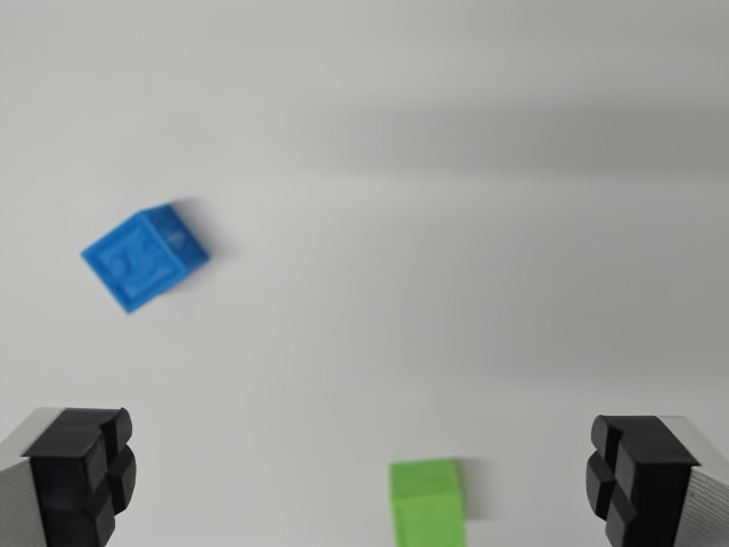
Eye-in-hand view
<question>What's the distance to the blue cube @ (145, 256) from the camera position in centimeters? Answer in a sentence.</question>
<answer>The blue cube @ (145, 256) has a depth from the camera of 40.8 cm.</answer>
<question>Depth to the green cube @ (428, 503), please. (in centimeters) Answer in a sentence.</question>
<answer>Relative to the camera, the green cube @ (428, 503) sits at a depth of 43.8 cm.</answer>
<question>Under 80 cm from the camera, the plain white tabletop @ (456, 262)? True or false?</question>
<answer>True.</answer>
